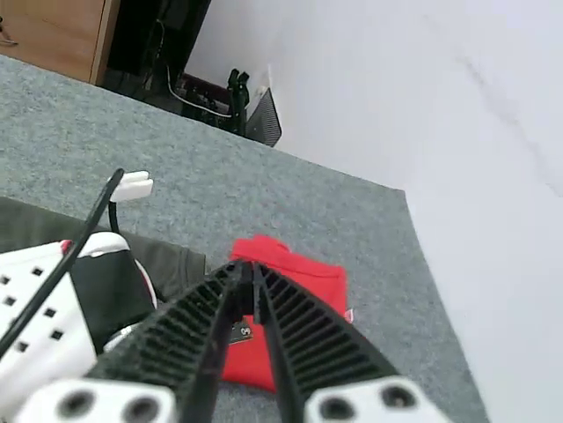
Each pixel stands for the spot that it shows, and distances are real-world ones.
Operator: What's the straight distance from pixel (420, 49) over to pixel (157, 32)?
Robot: 102.8cm.
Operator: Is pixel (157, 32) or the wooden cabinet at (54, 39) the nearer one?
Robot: The wooden cabinet at (54, 39).
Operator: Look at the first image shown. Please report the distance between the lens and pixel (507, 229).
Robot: 57.2cm.
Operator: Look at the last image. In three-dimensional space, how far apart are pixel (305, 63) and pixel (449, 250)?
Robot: 90.6cm.
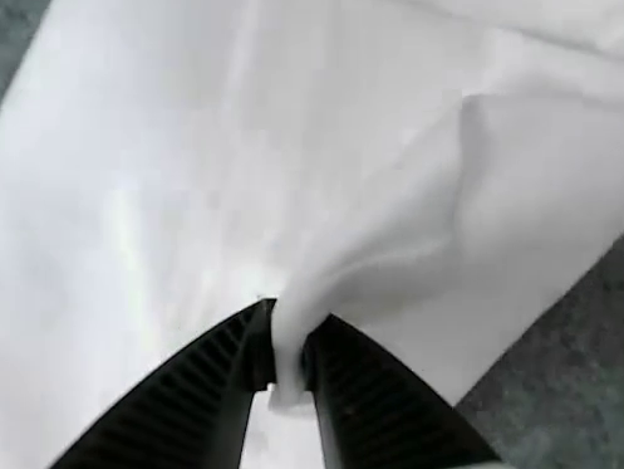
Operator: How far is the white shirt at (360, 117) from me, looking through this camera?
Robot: 13.5cm.
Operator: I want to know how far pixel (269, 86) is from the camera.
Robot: 14.1cm.
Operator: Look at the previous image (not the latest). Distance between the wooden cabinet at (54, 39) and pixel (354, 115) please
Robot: 76.4cm.
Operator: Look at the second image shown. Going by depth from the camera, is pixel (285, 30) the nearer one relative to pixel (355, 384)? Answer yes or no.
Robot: No.
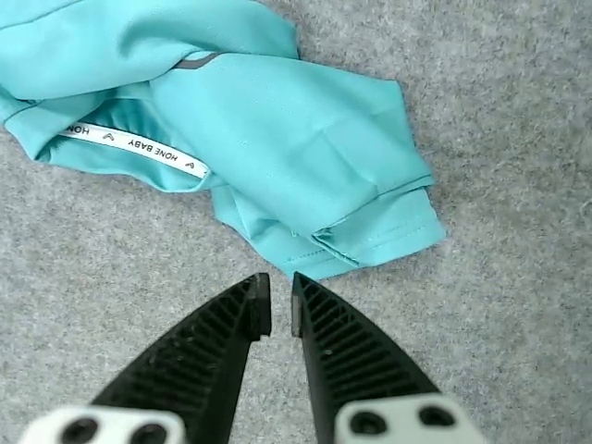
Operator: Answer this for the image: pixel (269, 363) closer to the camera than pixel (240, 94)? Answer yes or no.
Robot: No.
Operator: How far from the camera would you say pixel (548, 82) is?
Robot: 23.0cm.
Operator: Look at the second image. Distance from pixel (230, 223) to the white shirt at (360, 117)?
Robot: 4.2cm.
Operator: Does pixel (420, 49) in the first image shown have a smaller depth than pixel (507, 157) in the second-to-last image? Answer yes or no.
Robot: No.
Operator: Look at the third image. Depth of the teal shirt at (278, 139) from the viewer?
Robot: 19.1cm.
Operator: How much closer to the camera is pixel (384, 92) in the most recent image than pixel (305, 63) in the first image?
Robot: 113.0cm.
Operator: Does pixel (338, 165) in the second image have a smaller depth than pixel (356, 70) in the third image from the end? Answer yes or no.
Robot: Yes.
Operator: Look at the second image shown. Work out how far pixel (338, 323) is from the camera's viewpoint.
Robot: 12.6cm.
